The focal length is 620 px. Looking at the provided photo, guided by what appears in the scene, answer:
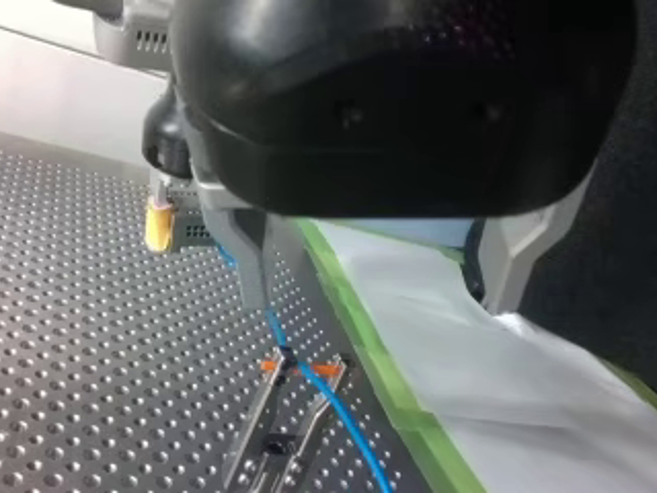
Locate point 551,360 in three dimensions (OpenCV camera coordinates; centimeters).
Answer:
(28.2, 14.5, 78.6)

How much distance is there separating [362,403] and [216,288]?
18.3cm

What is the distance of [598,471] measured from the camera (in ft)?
1.866

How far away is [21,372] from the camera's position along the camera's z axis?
1.317ft

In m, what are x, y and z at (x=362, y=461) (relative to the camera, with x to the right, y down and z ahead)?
(0.024, 0.155, 0.447)

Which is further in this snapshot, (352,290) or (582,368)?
(582,368)

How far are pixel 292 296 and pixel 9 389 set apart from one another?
0.304m

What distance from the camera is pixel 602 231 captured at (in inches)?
32.05

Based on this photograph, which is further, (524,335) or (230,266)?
(524,335)

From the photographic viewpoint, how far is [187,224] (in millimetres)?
369

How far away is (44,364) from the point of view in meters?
0.416

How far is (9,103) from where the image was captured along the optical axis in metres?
1.127

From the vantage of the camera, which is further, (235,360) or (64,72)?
(64,72)

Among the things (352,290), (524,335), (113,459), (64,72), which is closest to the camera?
(113,459)

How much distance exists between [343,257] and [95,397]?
0.444 meters

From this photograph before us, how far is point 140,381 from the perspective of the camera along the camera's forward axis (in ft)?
1.434

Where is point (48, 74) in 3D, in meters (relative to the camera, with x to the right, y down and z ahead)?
(-0.498, -0.305, 1.129)

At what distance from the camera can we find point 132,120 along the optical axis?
1197 mm

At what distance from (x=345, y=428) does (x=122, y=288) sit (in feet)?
0.740

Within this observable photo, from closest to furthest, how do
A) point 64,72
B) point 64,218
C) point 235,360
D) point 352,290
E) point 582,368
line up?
point 235,360
point 64,218
point 352,290
point 582,368
point 64,72

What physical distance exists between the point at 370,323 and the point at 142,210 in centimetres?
28.2

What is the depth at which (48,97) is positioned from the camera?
1.142 metres

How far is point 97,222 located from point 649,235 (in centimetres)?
65.4
